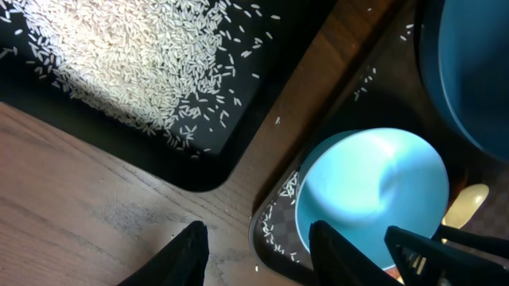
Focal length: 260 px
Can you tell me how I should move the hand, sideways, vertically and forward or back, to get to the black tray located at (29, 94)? 0.158 m left; 0.025 m up; 0.105 m forward
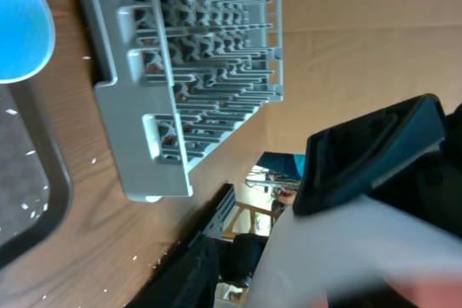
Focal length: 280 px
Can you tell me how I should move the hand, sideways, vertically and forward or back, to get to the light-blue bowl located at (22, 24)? 0.160 m left; 0.069 m up; 0.129 m forward
